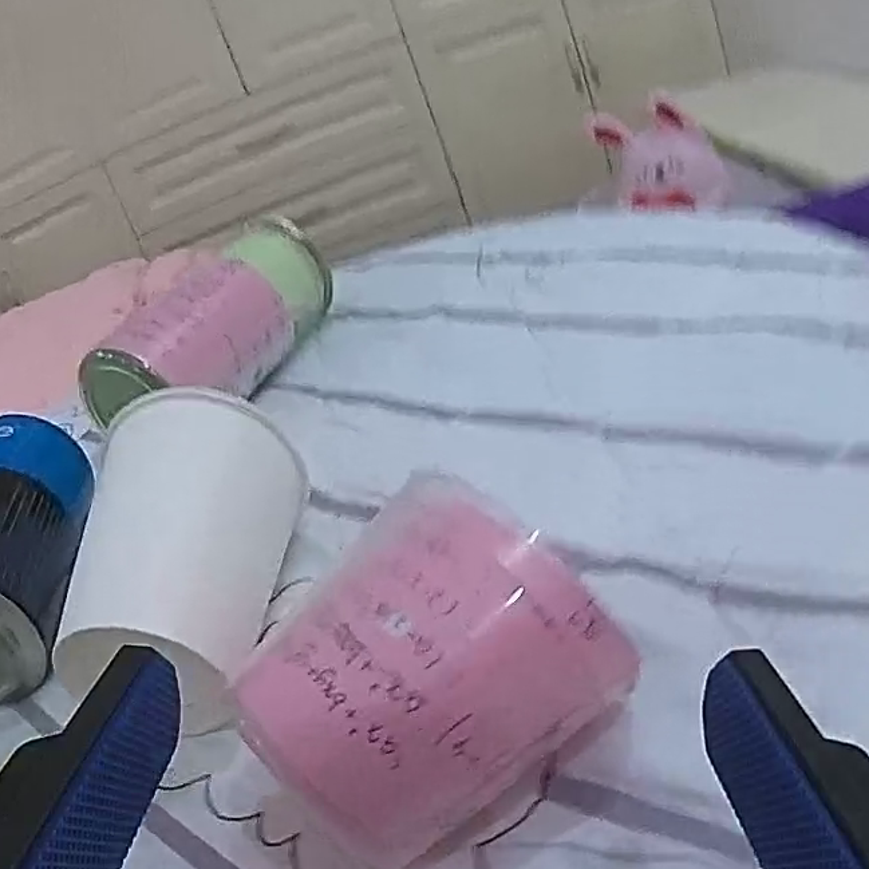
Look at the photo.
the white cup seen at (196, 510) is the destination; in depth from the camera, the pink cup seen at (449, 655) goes farther
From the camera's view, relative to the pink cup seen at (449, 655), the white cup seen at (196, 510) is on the left.
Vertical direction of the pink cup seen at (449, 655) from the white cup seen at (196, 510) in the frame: down
